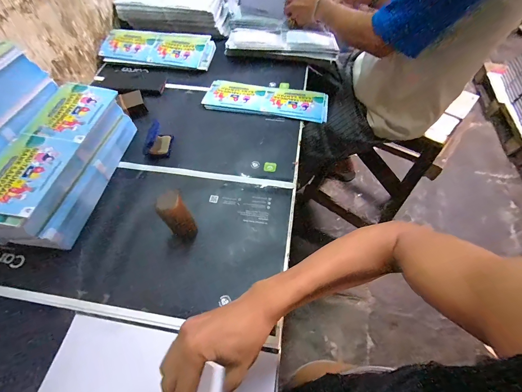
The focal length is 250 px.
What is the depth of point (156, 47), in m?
0.767
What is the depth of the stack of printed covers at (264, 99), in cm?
66.7
